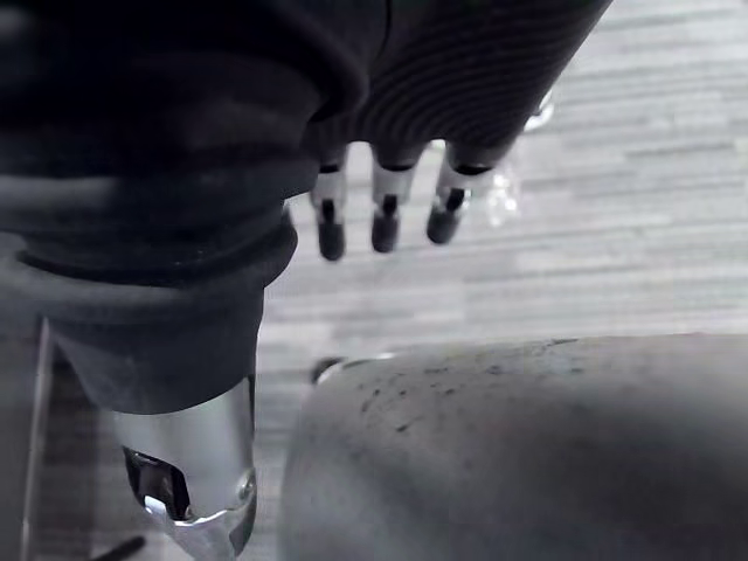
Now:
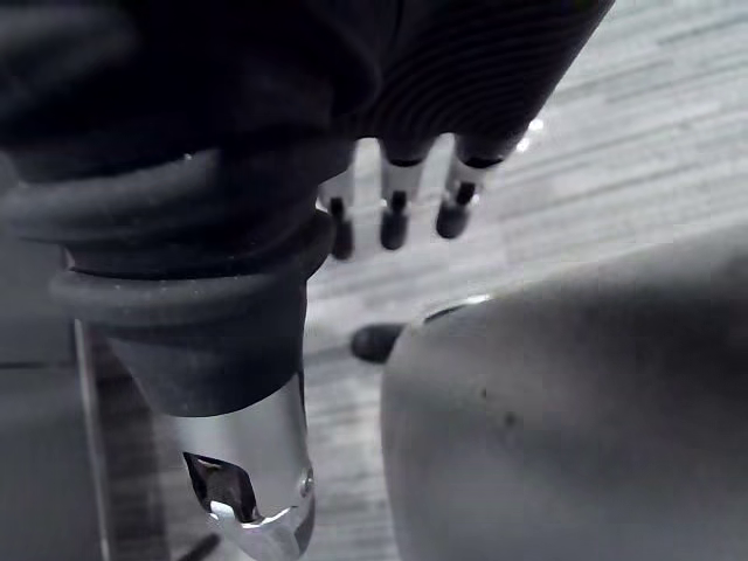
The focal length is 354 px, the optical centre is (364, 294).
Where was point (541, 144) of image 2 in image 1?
[512, 222]
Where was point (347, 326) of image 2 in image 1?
[311, 353]
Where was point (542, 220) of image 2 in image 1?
[503, 289]
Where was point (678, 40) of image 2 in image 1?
[645, 156]
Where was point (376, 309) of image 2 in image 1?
[341, 342]
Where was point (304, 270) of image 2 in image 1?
on the gripper
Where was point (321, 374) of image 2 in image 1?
[278, 394]
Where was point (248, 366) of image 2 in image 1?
on the gripper
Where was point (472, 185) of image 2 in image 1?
moved
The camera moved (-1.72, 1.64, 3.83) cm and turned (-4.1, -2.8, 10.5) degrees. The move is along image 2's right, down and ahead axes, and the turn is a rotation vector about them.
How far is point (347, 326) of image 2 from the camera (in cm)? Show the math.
In image 1: (311, 353)
Lens distortion: small
Corrected for the turn = (311, 353) rotated by (4.1, 2.8, -10.5) degrees = (338, 334)
Disparity in x = 338 - 347 = -9 px, too small to triangulate
Depth by eye ≈ 56.9 cm
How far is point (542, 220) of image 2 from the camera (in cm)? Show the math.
In image 1: (503, 289)
Lens distortion: small
Corrected for the turn = (503, 289) rotated by (4.1, 2.8, -10.5) degrees = (519, 236)
Disparity in x = 519 - 542 = -23 px
Pixels from centre = 519 - 364 = 155 px
Depth = (focal length × move right - pixels from centre × move ahead) / disparity = (354 × (-1.72) - 155 × 3.83) / (-23) = (-608.88 - 593.65) / (-23) = -1202.53 / (-23) = 52.3 cm
